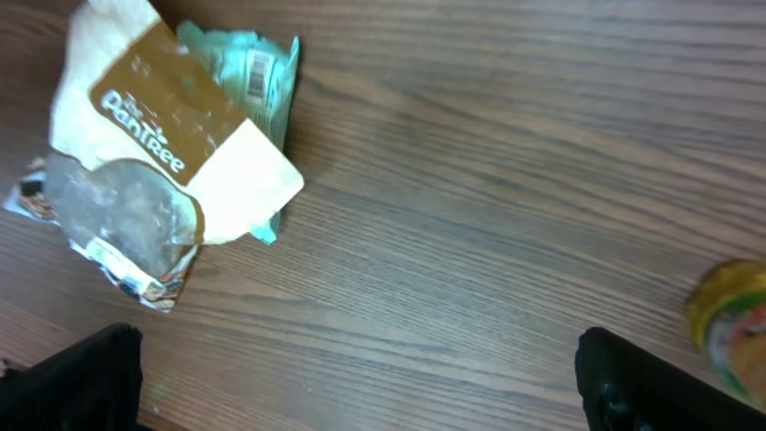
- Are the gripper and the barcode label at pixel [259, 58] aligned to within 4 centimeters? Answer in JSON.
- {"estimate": false}
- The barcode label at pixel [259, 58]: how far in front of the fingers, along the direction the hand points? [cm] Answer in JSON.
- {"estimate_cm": 18.5}
